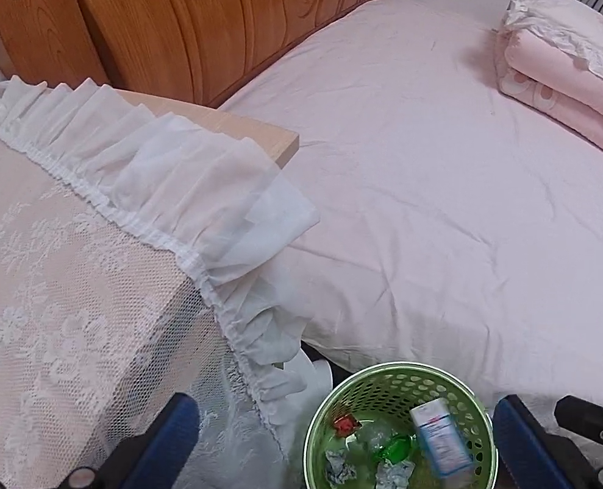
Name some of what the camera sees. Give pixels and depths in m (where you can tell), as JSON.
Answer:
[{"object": "bed", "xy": [474, 209], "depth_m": 0.669}, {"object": "blurred white-and-blue carton", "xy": [441, 444]}, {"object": "green wrapper", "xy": [395, 447], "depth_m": 0.605}, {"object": "red wrapper", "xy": [344, 424]}, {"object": "folded pink quilt", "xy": [590, 106], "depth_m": 0.795}]

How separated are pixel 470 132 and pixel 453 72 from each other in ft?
1.00

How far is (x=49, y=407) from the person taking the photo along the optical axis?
0.545 feet

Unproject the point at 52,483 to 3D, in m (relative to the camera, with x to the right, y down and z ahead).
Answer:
(-0.145, 0.122, 0.142)

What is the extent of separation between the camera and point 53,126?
0.30m

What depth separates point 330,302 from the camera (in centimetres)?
56.9

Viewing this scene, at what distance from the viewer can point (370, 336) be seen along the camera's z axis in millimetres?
547

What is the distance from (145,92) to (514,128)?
2.843 feet

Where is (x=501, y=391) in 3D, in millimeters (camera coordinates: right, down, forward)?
(306, 220, 484)

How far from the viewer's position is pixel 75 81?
485mm

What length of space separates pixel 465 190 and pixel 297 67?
0.54 metres

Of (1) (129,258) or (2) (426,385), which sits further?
(2) (426,385)

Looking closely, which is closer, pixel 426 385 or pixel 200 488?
pixel 200 488

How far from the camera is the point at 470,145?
0.78 m

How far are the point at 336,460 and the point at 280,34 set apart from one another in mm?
1015

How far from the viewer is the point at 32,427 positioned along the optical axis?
15.8 cm

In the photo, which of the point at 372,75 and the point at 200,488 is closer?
the point at 200,488

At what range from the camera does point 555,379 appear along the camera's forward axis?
0.47 meters
